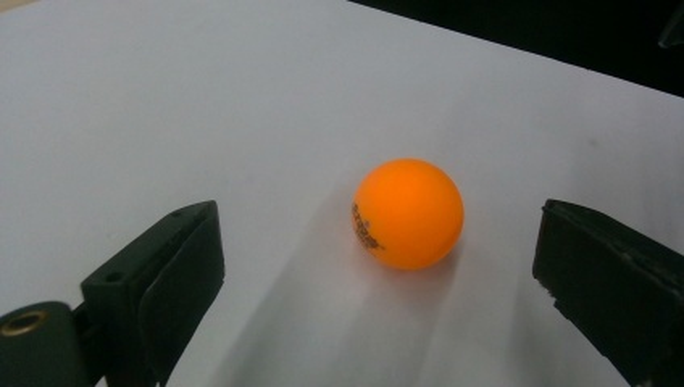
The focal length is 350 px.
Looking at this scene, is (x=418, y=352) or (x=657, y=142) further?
(x=657, y=142)

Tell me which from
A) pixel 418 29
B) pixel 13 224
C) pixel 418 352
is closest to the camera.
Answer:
pixel 418 352

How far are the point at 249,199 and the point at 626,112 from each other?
0.775ft

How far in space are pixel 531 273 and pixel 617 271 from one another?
0.257ft

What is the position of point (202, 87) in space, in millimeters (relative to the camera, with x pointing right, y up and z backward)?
(-82, 62, -206)

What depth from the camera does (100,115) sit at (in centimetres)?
18.4

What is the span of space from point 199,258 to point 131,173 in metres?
0.108

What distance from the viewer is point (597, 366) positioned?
0.393ft

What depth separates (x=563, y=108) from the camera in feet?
0.710

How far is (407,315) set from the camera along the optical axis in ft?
0.415

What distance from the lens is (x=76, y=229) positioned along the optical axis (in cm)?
13.9

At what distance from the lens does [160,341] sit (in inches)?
2.50

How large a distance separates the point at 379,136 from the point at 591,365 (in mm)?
131

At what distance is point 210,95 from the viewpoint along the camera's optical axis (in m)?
0.201

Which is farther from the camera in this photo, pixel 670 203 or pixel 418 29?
pixel 418 29

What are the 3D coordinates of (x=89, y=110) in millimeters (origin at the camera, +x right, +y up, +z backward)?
(-136, 45, -186)

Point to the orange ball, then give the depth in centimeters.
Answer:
[407,215], 11.2 centimeters

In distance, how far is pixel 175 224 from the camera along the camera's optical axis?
75mm
